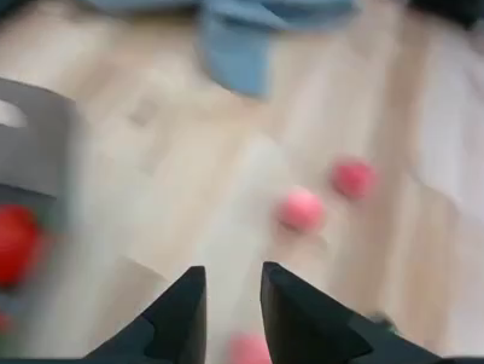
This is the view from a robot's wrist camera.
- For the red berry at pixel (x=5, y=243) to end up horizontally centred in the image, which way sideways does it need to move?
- Right.
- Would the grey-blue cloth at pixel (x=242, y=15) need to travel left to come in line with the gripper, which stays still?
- Yes.
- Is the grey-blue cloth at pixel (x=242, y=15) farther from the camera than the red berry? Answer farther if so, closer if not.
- Farther.
